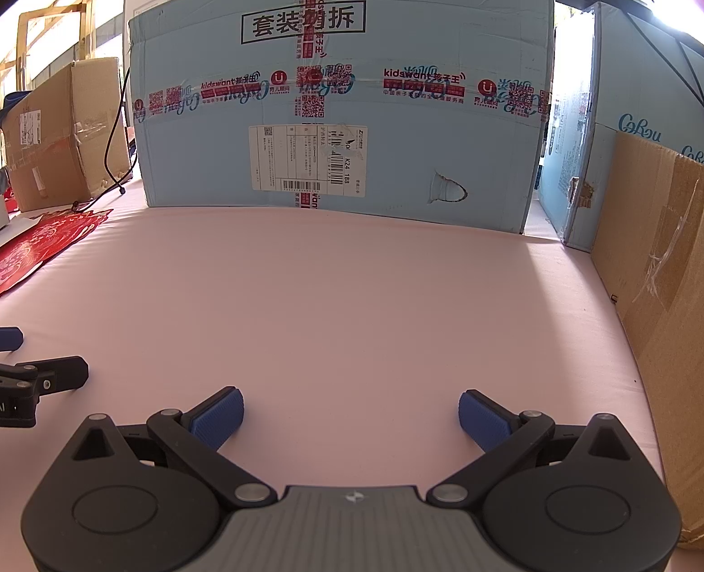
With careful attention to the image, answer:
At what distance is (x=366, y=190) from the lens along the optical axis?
1.088 ft

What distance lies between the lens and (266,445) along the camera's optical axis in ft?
0.427

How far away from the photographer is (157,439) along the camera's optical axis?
6.7 cm

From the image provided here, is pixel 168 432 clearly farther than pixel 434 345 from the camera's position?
No

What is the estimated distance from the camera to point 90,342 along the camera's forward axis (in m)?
0.177

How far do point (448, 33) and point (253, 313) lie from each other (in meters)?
0.286

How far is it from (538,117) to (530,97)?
2.0 cm

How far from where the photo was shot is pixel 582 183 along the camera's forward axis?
26.8 cm

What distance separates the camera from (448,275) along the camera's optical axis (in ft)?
0.810

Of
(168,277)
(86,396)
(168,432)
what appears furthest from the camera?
(168,277)

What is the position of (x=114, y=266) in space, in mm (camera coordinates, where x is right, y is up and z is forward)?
(-225, 24, 263)

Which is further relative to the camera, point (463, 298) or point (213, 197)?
point (213, 197)

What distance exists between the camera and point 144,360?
0.167 m

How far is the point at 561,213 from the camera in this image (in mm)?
319

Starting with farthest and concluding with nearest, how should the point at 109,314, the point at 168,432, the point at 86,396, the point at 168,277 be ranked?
1. the point at 168,277
2. the point at 109,314
3. the point at 86,396
4. the point at 168,432

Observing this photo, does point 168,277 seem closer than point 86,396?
No

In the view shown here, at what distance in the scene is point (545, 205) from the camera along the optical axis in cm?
39.0

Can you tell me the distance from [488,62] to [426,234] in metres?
0.177

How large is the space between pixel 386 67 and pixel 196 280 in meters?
0.248

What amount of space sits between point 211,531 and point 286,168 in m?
0.342

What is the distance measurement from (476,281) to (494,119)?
6.17 inches

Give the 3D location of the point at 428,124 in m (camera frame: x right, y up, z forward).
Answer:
(0.070, 0.150, 0.283)

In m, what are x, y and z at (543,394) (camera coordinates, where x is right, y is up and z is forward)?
(0.102, -0.056, 0.152)
